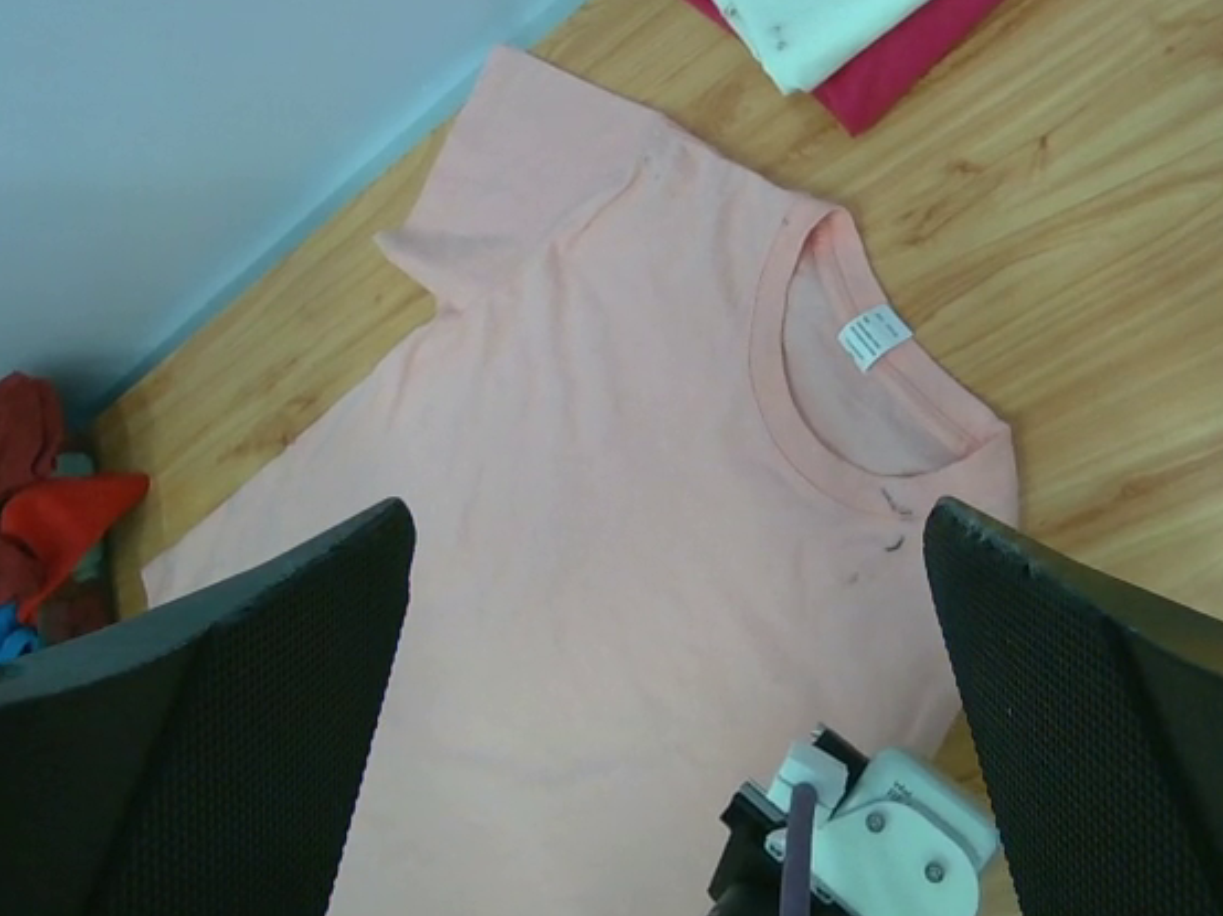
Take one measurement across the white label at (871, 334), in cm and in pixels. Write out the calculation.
Real size ≈ 3.1 cm
Endpoints: (847, 352), (896, 318)
Apparent size = √((896 - 847)² + (352 - 318)²) = 60 px
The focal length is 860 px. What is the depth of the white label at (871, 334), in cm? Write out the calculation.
Depth = focal length · real size / apparent size = 860 · 3.1 / 60 = 44.4 cm
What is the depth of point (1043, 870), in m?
0.104
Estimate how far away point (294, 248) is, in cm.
71.9
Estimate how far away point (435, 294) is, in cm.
62.3
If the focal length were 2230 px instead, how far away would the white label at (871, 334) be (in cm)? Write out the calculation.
Depth = focal length · real size / apparent size = 2230 · 3.1 / 60 = 115.2 cm
